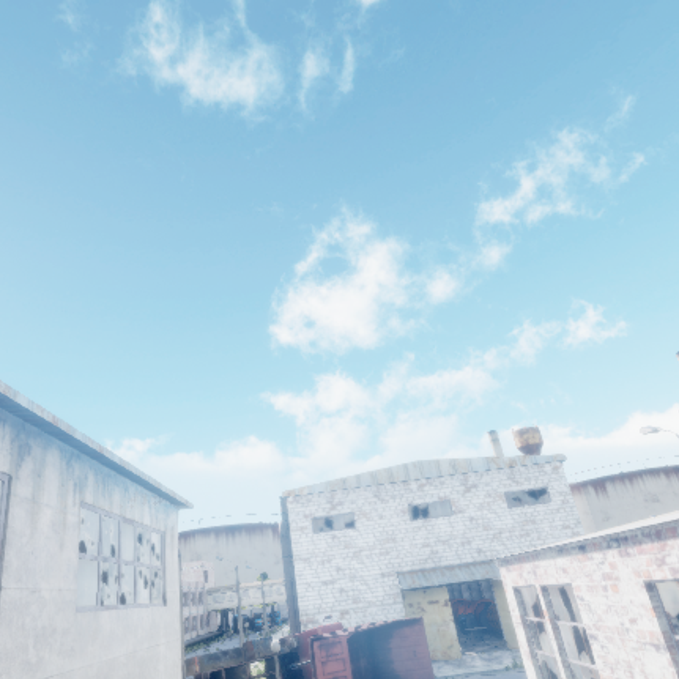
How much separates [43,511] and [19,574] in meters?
1.20

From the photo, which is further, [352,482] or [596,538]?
[352,482]

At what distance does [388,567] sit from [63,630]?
2621cm

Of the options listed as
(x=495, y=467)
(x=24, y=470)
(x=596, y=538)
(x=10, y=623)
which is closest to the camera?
(x=10, y=623)

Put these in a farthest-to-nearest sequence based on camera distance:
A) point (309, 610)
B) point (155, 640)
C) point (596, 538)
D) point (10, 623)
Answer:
point (309, 610) → point (155, 640) → point (596, 538) → point (10, 623)

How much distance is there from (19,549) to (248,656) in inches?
779

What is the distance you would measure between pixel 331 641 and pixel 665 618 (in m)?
13.6

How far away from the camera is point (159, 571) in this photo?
14.0m

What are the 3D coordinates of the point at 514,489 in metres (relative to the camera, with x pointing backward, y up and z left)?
(-33.76, -10.19, -11.40)

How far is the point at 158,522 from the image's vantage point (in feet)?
46.1

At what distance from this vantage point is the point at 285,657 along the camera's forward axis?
77.9 ft

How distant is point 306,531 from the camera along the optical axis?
105 ft

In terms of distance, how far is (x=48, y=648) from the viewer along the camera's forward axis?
755cm

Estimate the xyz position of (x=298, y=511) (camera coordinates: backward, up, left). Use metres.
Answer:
(-32.68, -11.72, 2.86)

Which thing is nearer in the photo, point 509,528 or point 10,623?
point 10,623

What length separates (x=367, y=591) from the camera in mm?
30499

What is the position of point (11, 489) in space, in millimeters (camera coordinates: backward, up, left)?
(-7384, -2418, 5233)

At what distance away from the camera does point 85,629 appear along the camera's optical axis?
8863 millimetres

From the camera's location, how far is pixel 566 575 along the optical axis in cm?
1055

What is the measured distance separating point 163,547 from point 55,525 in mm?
6518

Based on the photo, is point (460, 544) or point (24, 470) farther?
point (460, 544)

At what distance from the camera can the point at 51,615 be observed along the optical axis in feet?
25.6

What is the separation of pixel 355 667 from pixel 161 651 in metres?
12.1
